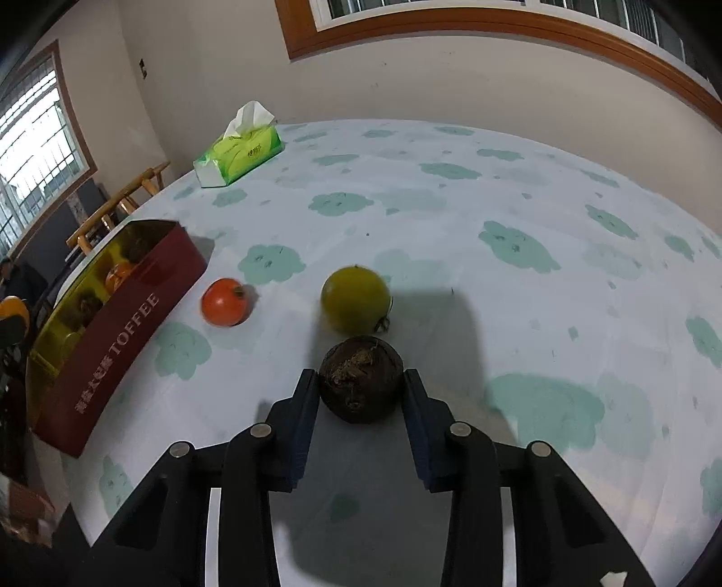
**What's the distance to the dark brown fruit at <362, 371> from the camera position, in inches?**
about 4.3 inches

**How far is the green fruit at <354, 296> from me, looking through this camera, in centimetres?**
about 13.1 centimetres

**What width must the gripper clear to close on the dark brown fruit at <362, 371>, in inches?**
about 1.3 inches

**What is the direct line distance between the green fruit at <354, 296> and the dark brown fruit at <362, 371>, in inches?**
about 1.5 inches

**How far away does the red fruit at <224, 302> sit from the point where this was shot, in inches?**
about 6.1 inches

